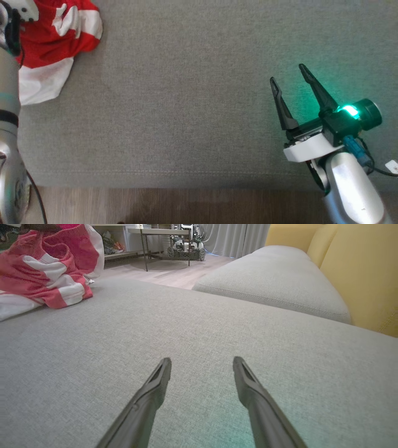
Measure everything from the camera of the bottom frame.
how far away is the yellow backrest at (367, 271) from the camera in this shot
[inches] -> 19.3
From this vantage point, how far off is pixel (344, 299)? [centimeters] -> 58.0
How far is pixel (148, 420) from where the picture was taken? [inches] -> 2.9
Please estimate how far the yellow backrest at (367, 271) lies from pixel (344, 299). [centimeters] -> 11.6
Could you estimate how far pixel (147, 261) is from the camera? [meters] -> 2.521
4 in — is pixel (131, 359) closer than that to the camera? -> No.
